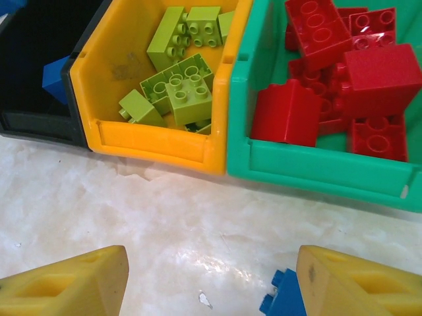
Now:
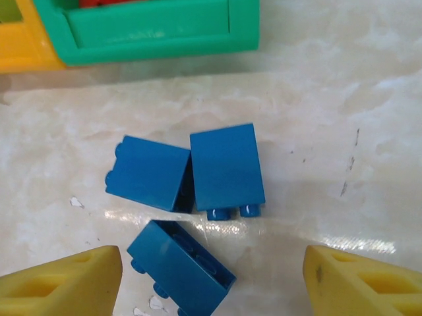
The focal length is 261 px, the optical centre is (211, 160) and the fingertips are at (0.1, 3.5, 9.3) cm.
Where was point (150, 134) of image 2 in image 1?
[287, 253]
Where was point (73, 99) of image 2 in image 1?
[212, 193]
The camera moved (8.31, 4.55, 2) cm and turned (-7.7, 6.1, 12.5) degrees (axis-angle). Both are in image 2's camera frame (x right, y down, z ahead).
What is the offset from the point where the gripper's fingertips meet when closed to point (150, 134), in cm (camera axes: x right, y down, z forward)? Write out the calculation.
In image 1: (287, 253)
Lens distortion: small
Without the rotation = (287, 253) rotated by (7.7, -6.1, -12.5) degrees = (269, 199)
Disparity in x = 269 - 150 = 119 px
Pixels from centre = 269 - 211 = 58 px
Depth = (focal length × move right - pixels from centre × move ahead) / disparity = (261 × 8.31 - 58 × 2) / 119 = (2168.91 - 116) / 119 = 2052.91 / 119 = 17.3 cm
Right of the camera = (x - centre x) × depth / focal length = (150 - 211) × 17.3 / 261 = -4.0 cm
Down from the camera = (y - centre y) × depth / focal length = (134 - 160) × 17.3 / 261 = -1.7 cm
Offset = (right, down, depth) - fingertips = (-4.0, -1.7, 17.3) - (0.1, 3.5, 9.3) = (-4.1, -5.2, 8.0) cm
Between the fingers? no
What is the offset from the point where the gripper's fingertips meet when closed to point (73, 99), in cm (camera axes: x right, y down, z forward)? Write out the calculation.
In image 1: (212, 193)
Lens distortion: small
Without the rotation = (212, 193) rotated by (7.7, -6.1, -12.5) degrees = (188, 160)
Disparity in x = 188 - 73 = 115 px
Pixels from centre = 188 - 211 = -23 px
Depth = (focal length × move right - pixels from centre × move ahead) / disparity = (261 × 8.31 - (-23) × 2) / 115 = (2168.91 - (-46)) / 115 = 2214.91 / 115 = 19.3 cm
Right of the camera = (x - centre x) × depth / focal length = (73 - 211) × 19.3 / 261 = -10.2 cm
Down from the camera = (y - centre y) × depth / focal length = (99 - 160) × 19.3 / 261 = -4.5 cm
Offset = (right, down, depth) - fingertips = (-10.2, -4.5, 19.3) - (0.1, 3.5, 9.3) = (-10.3, -8.0, 10.0) cm
Between the fingers? no
